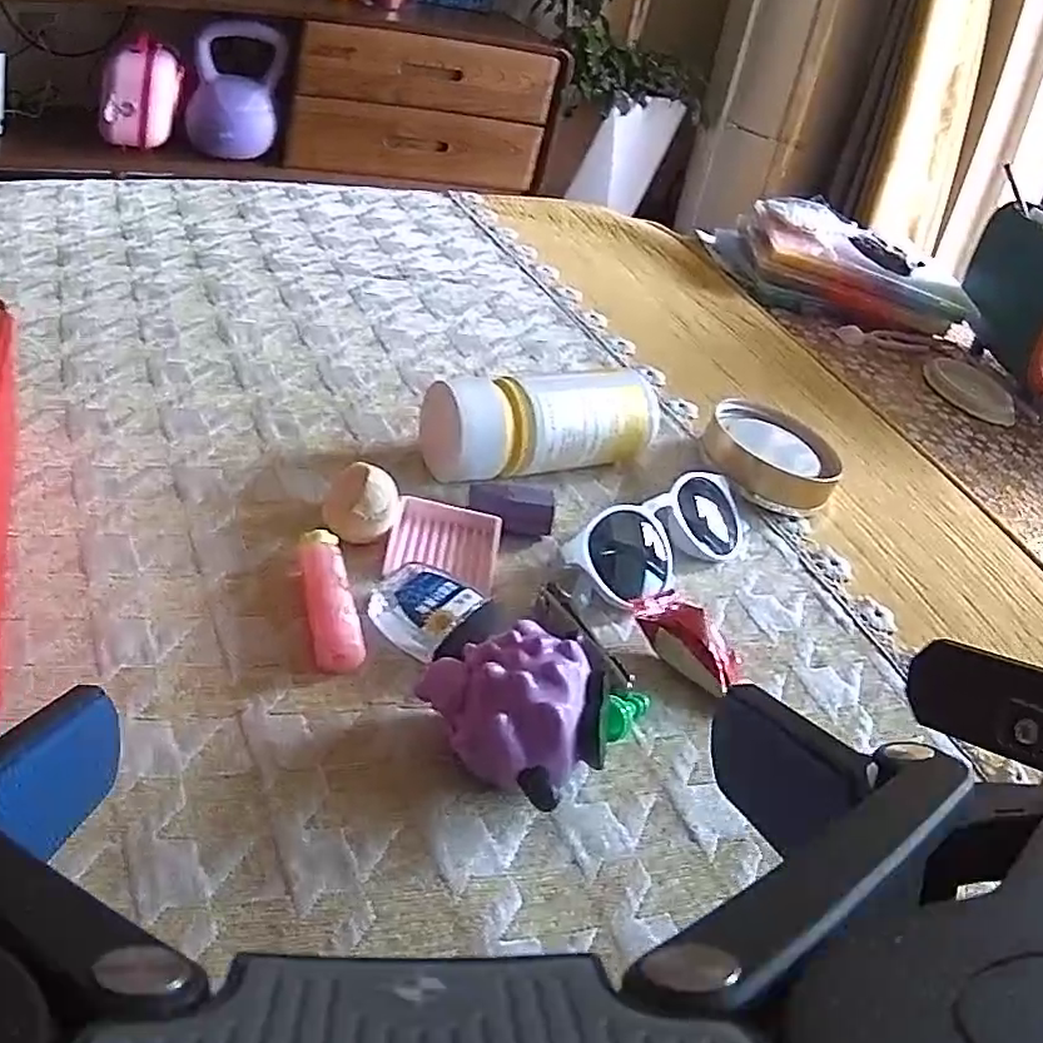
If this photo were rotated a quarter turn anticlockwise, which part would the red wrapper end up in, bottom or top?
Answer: top
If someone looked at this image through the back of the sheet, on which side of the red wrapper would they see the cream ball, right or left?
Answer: right
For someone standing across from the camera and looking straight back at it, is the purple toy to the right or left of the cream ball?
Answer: left
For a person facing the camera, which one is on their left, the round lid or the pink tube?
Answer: the round lid
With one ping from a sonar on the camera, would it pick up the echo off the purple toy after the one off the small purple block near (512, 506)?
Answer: no
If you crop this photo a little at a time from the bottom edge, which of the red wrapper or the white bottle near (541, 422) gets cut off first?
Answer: the red wrapper
